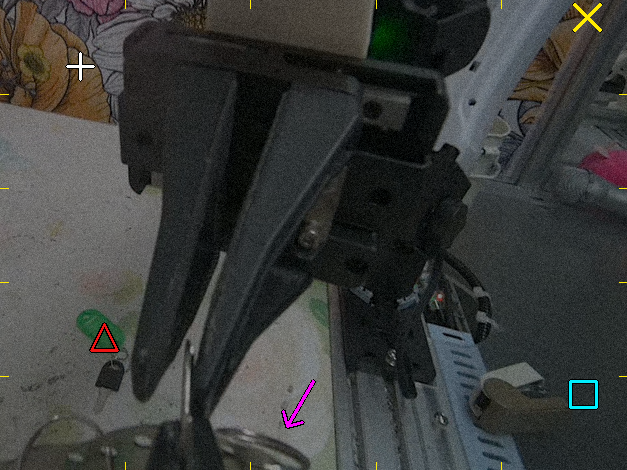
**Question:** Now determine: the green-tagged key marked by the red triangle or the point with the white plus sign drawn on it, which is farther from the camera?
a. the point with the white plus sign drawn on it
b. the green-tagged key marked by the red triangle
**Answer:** a. the point with the white plus sign drawn on it

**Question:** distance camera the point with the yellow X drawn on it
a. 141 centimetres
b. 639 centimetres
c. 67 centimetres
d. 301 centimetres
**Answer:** c. 67 centimetres

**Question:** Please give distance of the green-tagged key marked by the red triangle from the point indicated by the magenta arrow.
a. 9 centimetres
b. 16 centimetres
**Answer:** b. 16 centimetres

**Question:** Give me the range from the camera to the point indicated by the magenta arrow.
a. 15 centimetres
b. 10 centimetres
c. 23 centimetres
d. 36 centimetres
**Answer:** d. 36 centimetres

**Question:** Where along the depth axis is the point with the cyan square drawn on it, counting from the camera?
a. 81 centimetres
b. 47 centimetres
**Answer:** b. 47 centimetres

